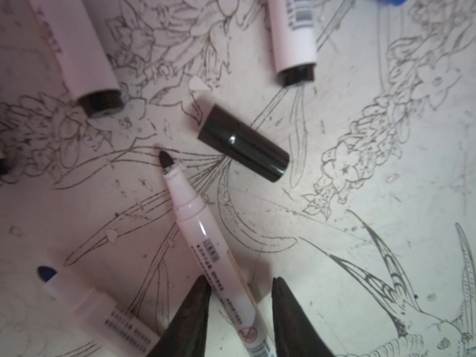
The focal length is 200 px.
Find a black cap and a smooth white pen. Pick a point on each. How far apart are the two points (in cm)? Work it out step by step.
Black cap: at (225, 133), depth: about 7.1 cm
Smooth white pen: at (197, 223), depth: about 7.7 cm
Gap in the image plane: about 3.3 cm
Depth gap = 7.7 - 7.1 = 0.6 cm
Distance = sqrt(gap in the image plane^2 + depth gap^2) = sqrt(3.3^2 + 0.6^2) = 3.4 cm
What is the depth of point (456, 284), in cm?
11.4
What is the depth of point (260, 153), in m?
0.074
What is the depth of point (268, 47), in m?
0.077
